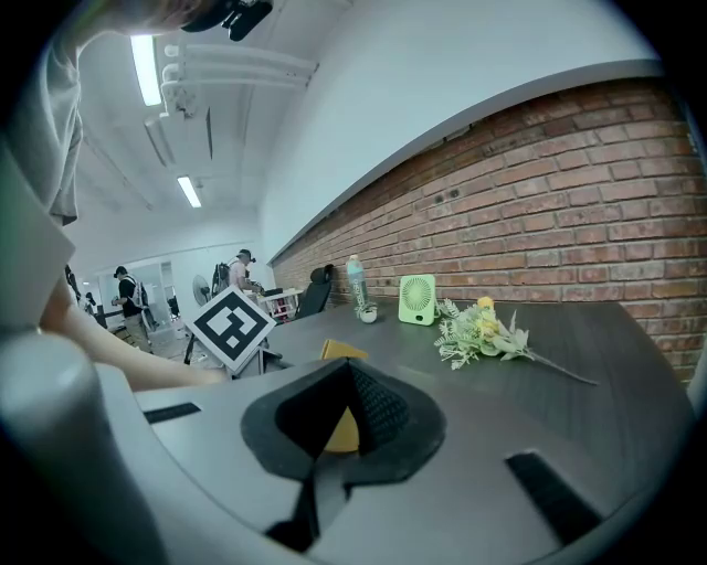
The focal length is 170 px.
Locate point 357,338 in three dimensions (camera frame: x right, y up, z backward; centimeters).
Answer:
(1.3, -19.3, -51.5)

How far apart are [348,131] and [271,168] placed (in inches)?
89.99

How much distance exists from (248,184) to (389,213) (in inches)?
146.51

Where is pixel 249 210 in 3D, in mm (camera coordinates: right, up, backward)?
(-2872, 1873, -3978)

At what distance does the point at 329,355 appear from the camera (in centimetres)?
21.9

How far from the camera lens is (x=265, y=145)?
6.824 feet

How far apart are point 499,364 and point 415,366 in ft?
0.552

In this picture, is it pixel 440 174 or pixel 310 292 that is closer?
pixel 440 174

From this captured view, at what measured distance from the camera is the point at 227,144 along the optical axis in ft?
5.819

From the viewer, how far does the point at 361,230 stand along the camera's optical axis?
1.089m

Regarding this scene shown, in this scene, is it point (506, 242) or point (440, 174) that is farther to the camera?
point (440, 174)

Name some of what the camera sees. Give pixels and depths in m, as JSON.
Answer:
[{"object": "calculator", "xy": [343, 350], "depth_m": 0.229}]

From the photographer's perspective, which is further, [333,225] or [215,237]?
[215,237]

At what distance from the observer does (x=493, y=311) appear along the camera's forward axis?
0.937 ft

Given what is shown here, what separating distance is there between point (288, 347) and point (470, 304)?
69.3cm

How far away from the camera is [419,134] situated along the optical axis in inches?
19.52

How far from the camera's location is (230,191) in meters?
3.054

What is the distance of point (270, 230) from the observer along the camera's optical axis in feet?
9.761
